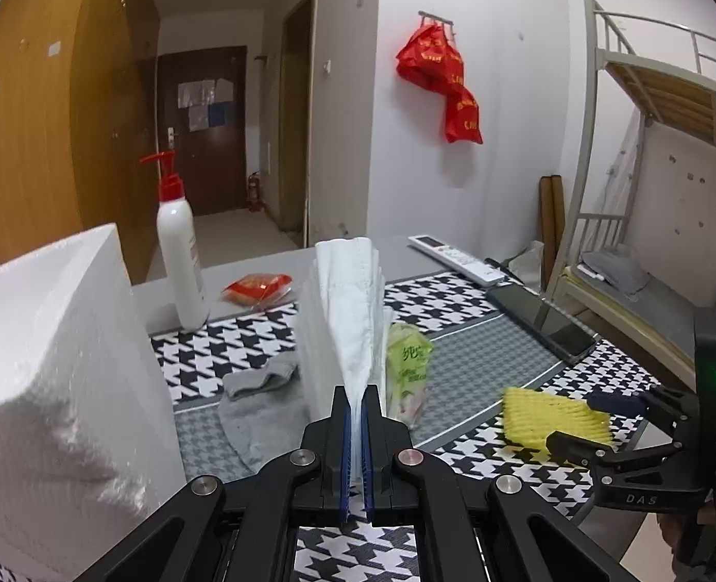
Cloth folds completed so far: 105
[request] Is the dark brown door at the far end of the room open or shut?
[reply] Shut
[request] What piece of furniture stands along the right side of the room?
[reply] A bunk bed
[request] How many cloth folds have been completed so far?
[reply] 105 cloth folds have been completed so far.
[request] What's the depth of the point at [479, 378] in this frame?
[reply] Somewhere near 286mm.
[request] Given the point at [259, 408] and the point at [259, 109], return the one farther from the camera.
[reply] The point at [259, 109] is deeper.
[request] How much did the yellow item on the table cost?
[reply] The photo can't show what the yellow item cost.
